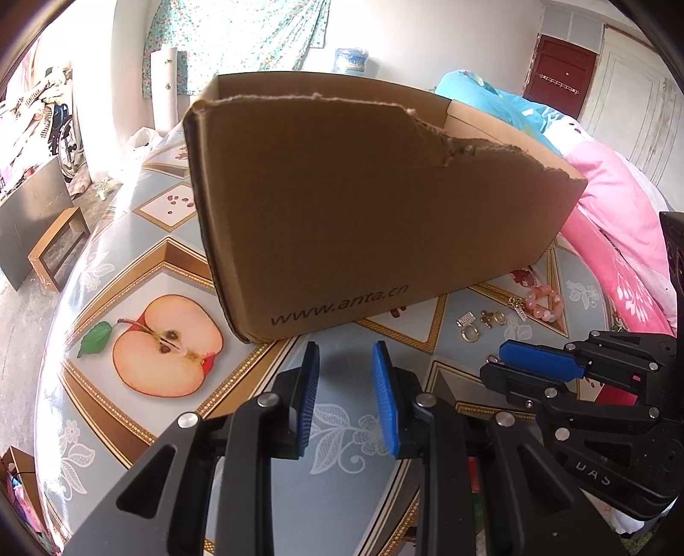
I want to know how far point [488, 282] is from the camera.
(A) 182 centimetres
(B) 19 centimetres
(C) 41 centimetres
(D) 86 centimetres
(B) 19 centimetres
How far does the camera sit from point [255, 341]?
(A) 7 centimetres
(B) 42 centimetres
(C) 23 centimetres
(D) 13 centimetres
(D) 13 centimetres
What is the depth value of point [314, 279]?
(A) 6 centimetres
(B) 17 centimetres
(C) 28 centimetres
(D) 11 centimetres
(D) 11 centimetres
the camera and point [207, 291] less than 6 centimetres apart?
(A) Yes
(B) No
(B) No
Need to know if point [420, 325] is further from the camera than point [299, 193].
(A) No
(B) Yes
(B) Yes
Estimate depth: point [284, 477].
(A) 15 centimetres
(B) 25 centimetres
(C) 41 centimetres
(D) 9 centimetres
(D) 9 centimetres
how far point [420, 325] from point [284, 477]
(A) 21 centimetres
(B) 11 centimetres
(B) 11 centimetres
